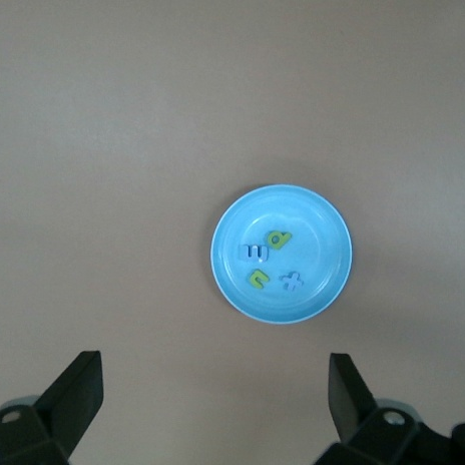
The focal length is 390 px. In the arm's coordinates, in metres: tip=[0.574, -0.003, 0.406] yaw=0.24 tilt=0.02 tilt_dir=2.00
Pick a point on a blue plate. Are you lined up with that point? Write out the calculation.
Blue plate: at (282, 247)
Going straight down, the gripper lands at: (234, 252)
Error right in the picture ~ 0.070 m
Error up in the picture ~ 0.007 m
Picture right, in the arm's axes = (cos(yaw), sin(yaw)) = (cos(0.24), sin(0.24)) = (0.971, 0.238)
Picture up, in the arm's axes = (-sin(yaw), cos(yaw)) = (-0.238, 0.971)
Move = error right * picture right + error up * picture up = 0.070 * (0.971, 0.238) + 0.007 * (-0.238, 0.971) = (0.066, 0.023) m
Goal = tip + move = (0.574, -0.003) + (0.066, 0.023) = (0.640, 0.020) m
Distance to move = sqrt(0.066**2 + 0.023**2) = 0.070 m
Lined up (within 0.02 m)? 0.070 >= 0.02, so no
